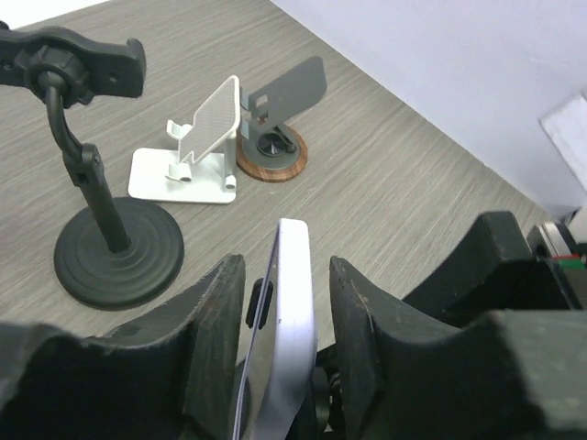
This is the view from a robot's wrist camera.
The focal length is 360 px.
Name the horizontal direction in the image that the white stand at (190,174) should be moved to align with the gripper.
right
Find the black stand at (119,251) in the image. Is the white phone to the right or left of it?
right
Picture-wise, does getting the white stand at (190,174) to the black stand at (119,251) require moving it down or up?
down
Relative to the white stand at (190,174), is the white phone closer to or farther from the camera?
closer
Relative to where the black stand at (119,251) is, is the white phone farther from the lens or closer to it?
closer
